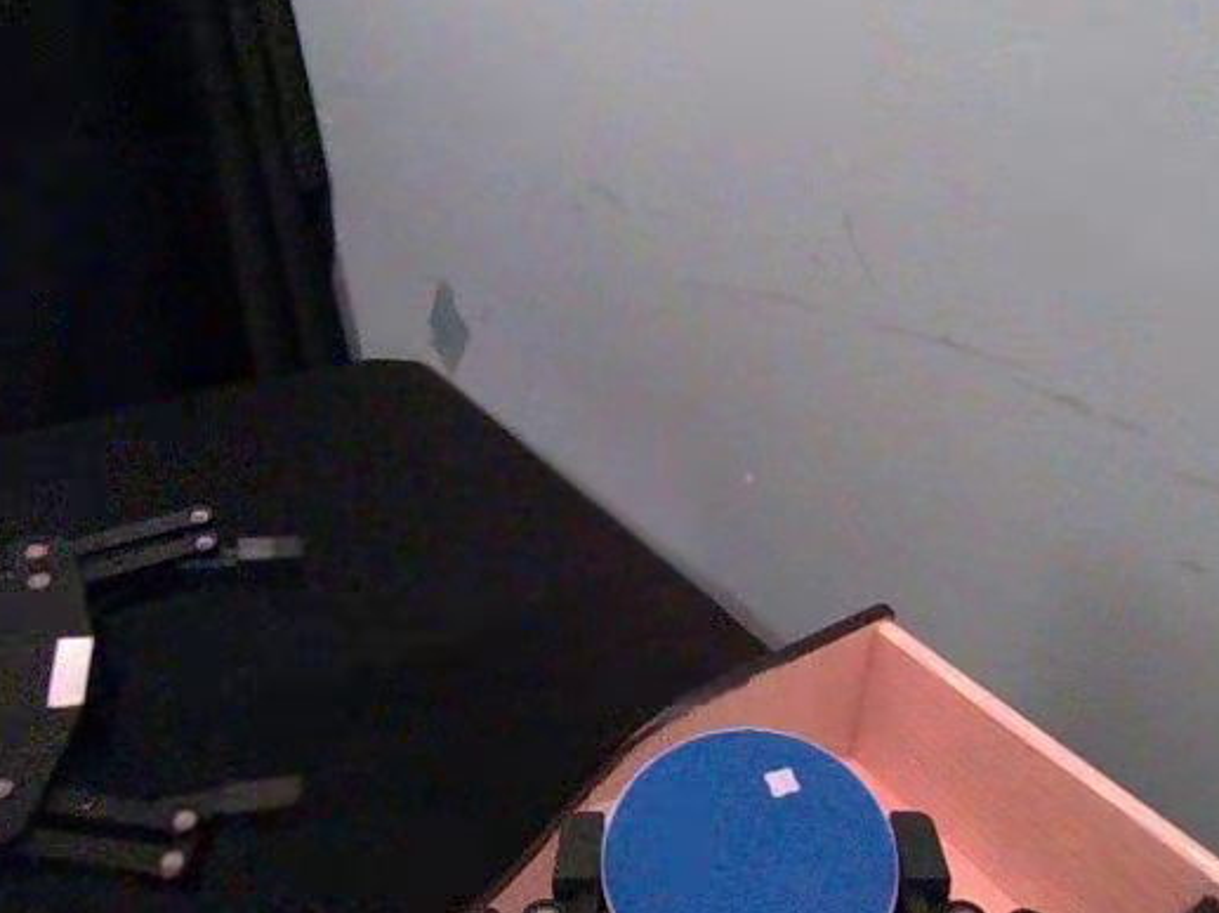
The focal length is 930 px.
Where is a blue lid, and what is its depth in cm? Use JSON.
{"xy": [748, 874], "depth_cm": 14.4}
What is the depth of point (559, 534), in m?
0.545
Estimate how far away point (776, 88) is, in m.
0.350
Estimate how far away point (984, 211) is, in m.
0.297
